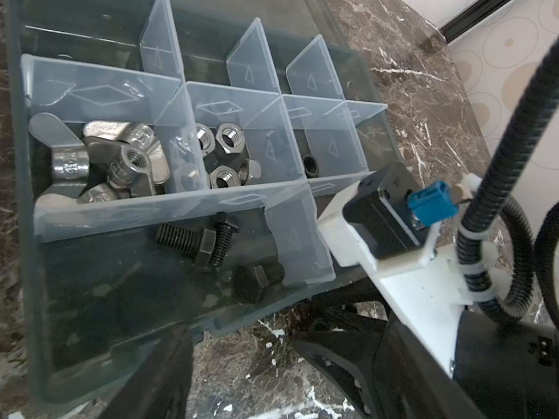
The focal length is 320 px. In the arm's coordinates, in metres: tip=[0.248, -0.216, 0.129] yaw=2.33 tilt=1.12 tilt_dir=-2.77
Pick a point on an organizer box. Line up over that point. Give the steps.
Organizer box: pixel (91, 298)
Where the gripper would land: (149, 355)
Offset right in the picture ~ -0.035 m
Offset up in the picture ~ 0.025 m
Picture right, in the arm's axes = (cos(yaw), sin(yaw)) = (cos(2.33), sin(2.33)) = (-0.688, 0.725)
Picture up, in the arm's axes = (-sin(yaw), cos(yaw)) = (-0.725, -0.688)
Move = offset right * picture right + offset up * picture up = -0.035 * (-0.688, 0.725) + 0.025 * (-0.725, -0.688) = (0.006, -0.043) m
Goal = tip + move = (0.248, -0.216) + (0.006, -0.043) = (0.254, -0.259) m
Length of the move = sqrt(0.006**2 + (-0.043)**2) = 0.043 m
Already lined up (within 0.02 m)? 0.043 >= 0.02, so no
